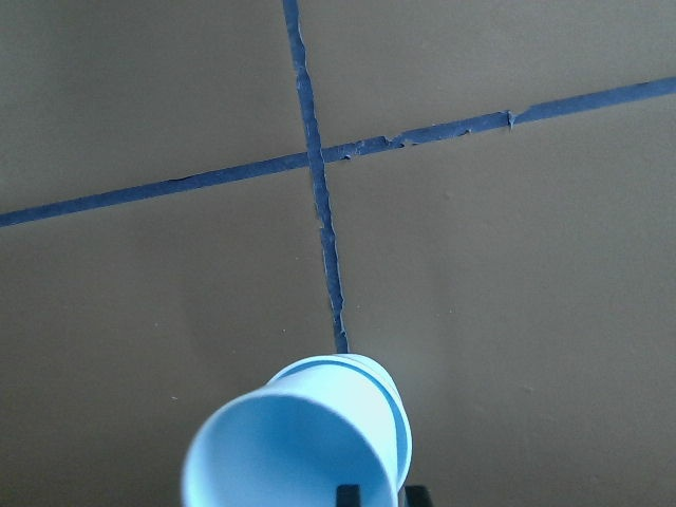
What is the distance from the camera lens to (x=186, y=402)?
330 mm

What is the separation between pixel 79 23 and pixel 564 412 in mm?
428

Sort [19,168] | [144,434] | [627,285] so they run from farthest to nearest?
1. [19,168]
2. [144,434]
3. [627,285]

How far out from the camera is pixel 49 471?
1.133 ft

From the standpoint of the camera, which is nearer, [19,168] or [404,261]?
[404,261]

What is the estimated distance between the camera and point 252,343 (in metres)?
0.325

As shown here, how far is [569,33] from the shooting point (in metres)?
0.301

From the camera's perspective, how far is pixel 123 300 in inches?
13.52

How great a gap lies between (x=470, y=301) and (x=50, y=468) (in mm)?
315

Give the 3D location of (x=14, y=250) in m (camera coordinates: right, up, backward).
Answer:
(-0.241, 0.001, -0.361)

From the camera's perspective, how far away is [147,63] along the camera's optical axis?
351 millimetres

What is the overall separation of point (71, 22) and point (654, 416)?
474 mm

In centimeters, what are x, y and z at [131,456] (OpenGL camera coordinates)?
(-14.3, -14.1, -33.5)

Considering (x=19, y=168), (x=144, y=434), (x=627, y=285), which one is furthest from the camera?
(x=19, y=168)

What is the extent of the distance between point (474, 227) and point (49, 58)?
0.335m

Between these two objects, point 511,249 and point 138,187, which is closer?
point 511,249

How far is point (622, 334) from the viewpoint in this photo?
0.941 ft

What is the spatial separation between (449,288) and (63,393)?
0.916 feet

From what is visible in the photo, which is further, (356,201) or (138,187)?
(138,187)

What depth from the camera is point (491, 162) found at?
0.305 meters

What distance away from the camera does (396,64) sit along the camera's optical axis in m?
0.319

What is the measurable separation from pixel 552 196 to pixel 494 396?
12.7cm

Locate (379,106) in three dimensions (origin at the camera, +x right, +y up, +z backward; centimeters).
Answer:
(2.6, 9.5, -31.9)
